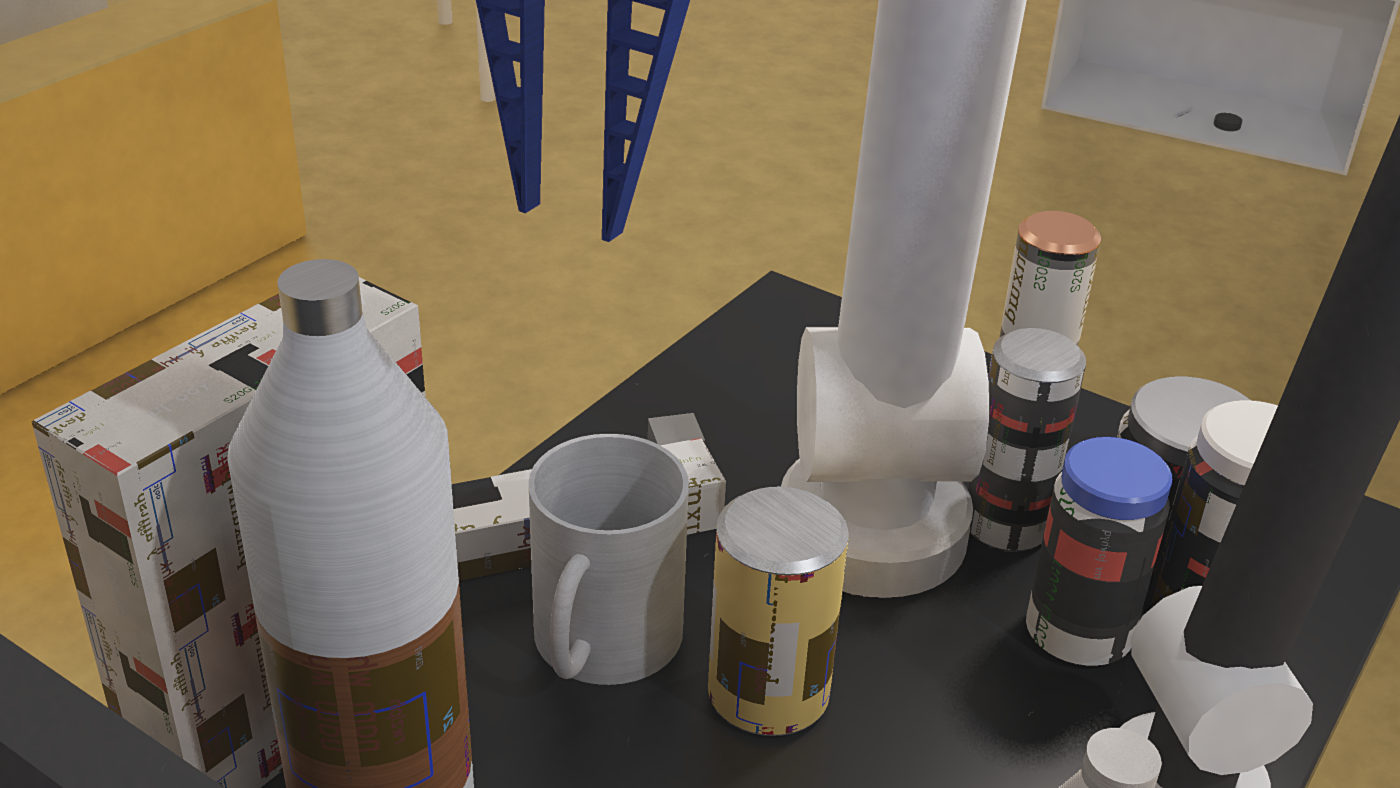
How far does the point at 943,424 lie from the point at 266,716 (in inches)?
15.20

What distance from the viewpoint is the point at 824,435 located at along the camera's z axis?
851 millimetres

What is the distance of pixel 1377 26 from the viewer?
280.9 centimetres

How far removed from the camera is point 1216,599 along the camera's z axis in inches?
27.22

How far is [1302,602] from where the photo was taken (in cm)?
67.5

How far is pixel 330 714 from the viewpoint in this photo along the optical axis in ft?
2.164

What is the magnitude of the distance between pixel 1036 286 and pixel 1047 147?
185.3 cm

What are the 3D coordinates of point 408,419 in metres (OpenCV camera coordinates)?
(-0.115, 0.010, 0.611)

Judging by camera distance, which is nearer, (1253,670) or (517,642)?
(1253,670)

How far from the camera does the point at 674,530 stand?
0.804 metres

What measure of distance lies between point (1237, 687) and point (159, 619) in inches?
18.75

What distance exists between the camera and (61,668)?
165.9cm

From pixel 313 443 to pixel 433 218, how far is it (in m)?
1.939

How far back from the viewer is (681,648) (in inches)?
34.17

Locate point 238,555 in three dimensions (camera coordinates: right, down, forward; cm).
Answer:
(-20.9, 7.3, 69.9)

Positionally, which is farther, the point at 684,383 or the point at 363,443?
the point at 684,383

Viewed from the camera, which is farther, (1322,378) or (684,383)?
(684,383)
